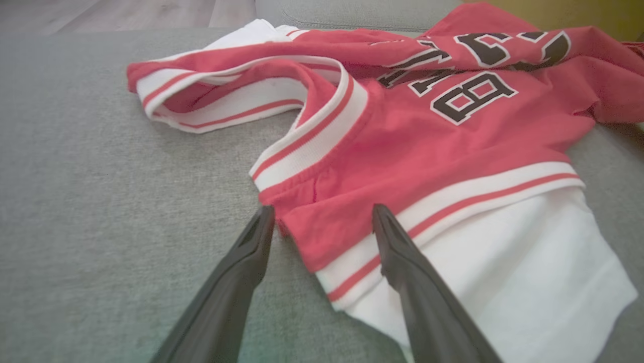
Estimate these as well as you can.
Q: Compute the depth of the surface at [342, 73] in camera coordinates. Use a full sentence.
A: Seen from the camera, the surface at [342, 73] lies at a depth of 0.131 metres.
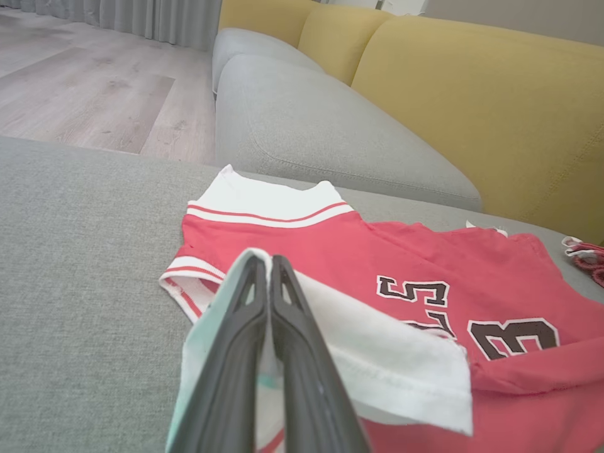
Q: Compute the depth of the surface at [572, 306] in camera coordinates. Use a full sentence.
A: Seen from the camera, the surface at [572, 306] lies at a depth of 0.290 metres.
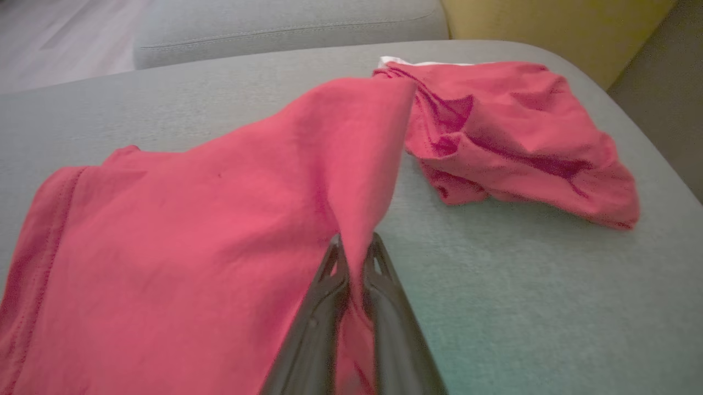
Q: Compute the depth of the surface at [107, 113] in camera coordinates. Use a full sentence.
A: Seen from the camera, the surface at [107, 113] lies at a depth of 0.245 metres.
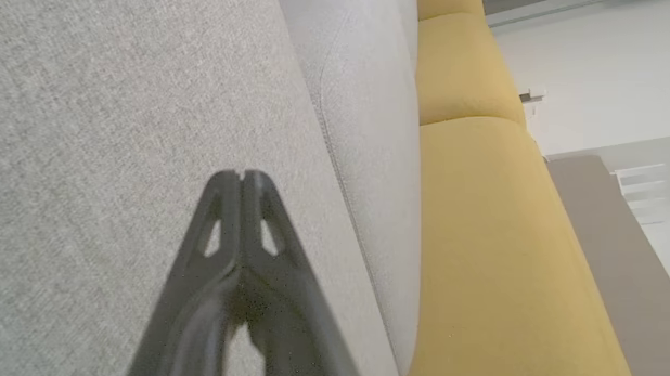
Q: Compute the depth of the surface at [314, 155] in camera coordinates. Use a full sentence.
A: Seen from the camera, the surface at [314, 155] lies at a depth of 0.413 metres.
